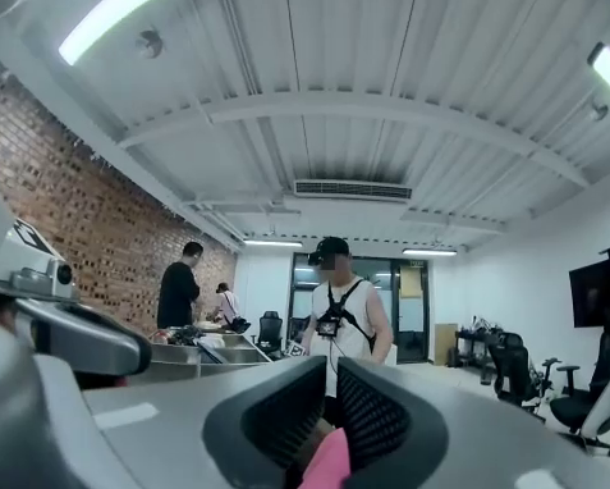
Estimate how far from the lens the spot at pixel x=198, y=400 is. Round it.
5 cm.
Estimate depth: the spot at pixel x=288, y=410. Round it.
7 cm.
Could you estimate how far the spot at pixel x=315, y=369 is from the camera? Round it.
9 cm.
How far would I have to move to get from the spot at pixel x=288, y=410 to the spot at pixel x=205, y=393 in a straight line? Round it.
4 cm.
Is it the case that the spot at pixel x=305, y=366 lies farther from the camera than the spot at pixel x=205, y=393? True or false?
True.
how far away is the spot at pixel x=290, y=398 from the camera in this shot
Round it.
7 cm.
